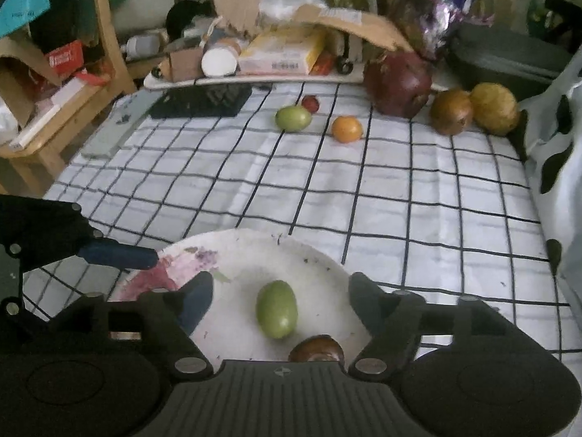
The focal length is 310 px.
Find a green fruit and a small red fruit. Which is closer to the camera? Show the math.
Green fruit: pixel (275, 302), depth ≈ 18.2 cm
Small red fruit: pixel (309, 102), depth ≈ 34.1 cm
Depths: 18.2 < 34.1
Answer: green fruit
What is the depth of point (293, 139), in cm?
32.3
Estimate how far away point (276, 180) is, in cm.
28.8
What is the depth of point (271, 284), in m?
0.191
